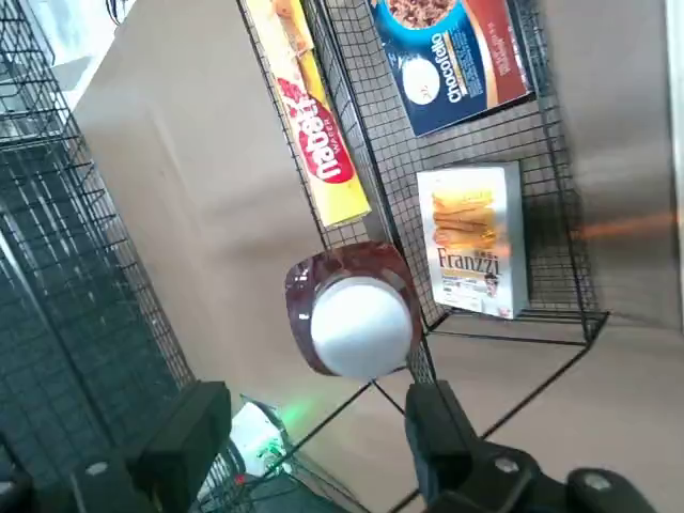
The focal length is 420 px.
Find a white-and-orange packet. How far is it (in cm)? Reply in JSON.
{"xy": [472, 241], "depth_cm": 42.5}
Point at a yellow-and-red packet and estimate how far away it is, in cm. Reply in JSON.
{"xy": [309, 134], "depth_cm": 28.4}
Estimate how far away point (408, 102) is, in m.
0.407
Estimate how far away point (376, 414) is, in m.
0.752
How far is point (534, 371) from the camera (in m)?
0.492
